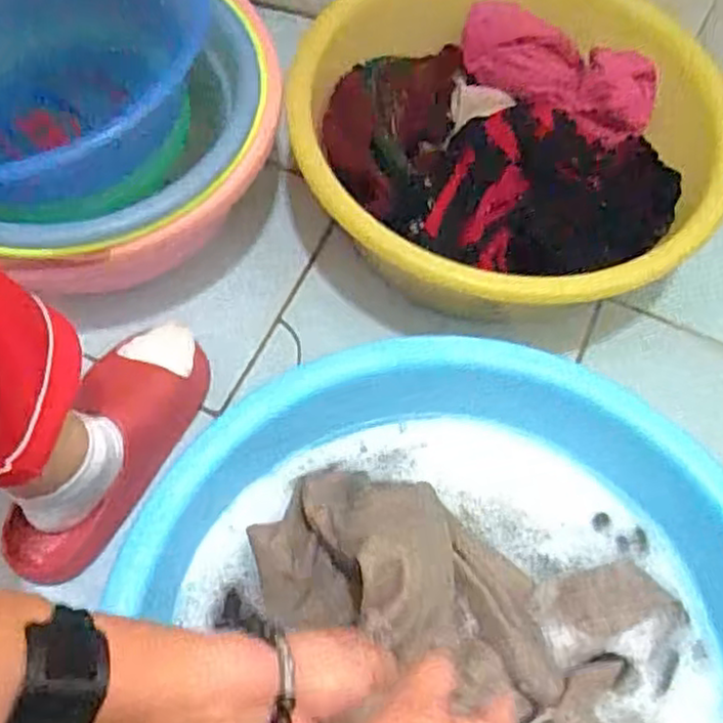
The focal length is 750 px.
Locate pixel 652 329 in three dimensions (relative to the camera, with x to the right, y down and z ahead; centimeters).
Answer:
(30.7, -3.4, 79.4)

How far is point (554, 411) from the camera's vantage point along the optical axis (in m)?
0.56

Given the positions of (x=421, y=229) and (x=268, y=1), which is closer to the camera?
(x=421, y=229)

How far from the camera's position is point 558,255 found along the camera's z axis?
779mm

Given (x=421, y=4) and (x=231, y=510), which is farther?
(x=421, y=4)

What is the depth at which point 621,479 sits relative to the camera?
0.57m

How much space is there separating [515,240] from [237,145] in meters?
0.29

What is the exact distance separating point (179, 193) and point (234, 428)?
0.754ft

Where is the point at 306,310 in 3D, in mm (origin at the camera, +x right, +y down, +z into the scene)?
(-59, -54, 806)

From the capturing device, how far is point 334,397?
543 mm

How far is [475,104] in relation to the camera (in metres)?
0.83

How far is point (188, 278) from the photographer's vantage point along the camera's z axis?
767 millimetres

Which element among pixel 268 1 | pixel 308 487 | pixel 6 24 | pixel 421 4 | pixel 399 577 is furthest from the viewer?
pixel 268 1

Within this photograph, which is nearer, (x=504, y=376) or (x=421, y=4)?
(x=504, y=376)

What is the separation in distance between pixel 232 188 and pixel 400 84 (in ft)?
0.88

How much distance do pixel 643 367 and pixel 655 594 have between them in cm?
30.5

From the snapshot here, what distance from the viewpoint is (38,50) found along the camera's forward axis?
0.70 metres

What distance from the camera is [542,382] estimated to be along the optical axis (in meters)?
0.54

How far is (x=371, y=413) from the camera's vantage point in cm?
56.3

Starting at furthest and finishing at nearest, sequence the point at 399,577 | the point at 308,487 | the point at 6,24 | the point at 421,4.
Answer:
1. the point at 421,4
2. the point at 6,24
3. the point at 308,487
4. the point at 399,577

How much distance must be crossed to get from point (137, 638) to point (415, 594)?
0.17 meters

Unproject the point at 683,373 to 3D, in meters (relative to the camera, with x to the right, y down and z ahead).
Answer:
(0.335, 0.013, 0.782)
